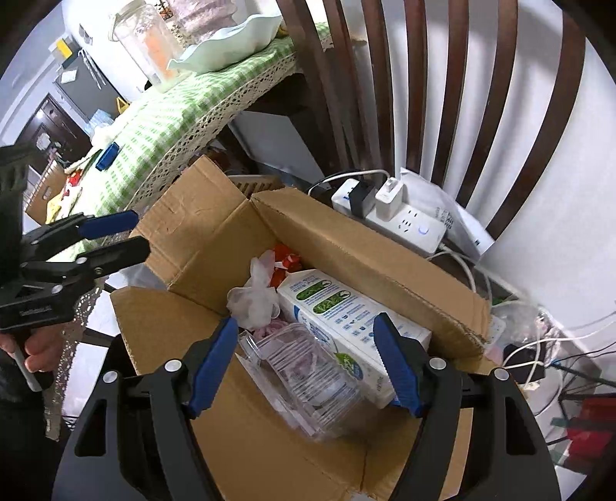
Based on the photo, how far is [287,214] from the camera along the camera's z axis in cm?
25.2

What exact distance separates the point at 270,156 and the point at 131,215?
2.953 feet

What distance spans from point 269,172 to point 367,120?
0.83 metres

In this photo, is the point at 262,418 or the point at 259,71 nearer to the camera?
the point at 262,418

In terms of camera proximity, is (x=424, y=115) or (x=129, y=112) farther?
(x=129, y=112)

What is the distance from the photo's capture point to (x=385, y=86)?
244 millimetres

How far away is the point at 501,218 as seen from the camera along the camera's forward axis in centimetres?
25.2

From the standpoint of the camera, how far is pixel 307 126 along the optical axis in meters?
0.46

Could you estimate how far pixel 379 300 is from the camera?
240 mm

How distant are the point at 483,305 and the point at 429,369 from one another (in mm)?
179

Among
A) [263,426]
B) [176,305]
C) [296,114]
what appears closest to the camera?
[263,426]

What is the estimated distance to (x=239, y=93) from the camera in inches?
9.65

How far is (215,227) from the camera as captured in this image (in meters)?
0.27

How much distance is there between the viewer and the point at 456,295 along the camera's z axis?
0.19 metres

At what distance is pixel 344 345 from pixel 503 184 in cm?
29.3

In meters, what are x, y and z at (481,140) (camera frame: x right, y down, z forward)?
(0.210, -0.139, 0.203)

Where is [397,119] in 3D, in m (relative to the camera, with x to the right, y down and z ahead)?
(0.130, -0.196, 0.284)

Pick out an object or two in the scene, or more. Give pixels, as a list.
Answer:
- glass jar (144, 42)
